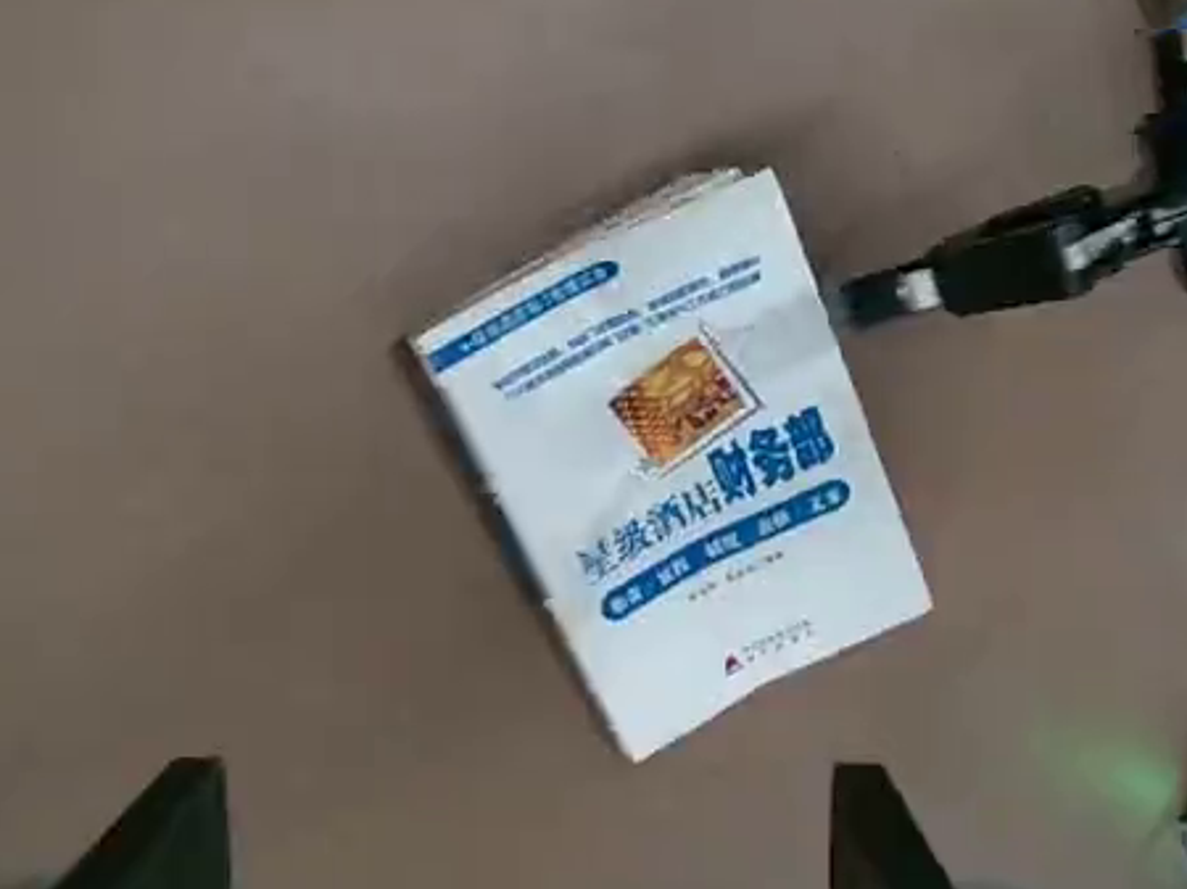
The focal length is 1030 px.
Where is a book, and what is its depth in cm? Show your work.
Pixel: (647, 391)
Opposite edges: (580, 234), (792, 671)
Size in the image = sqrt((792 - 580)**2 + (671 - 234)**2) = 486 px
True size ~ 23.5 cm
Depth = focal length * true size / size in the image = 1030 * 23.5 / 486 = 49.8 cm
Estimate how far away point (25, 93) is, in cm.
35.4
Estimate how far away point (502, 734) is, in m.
0.48
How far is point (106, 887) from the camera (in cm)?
10.7
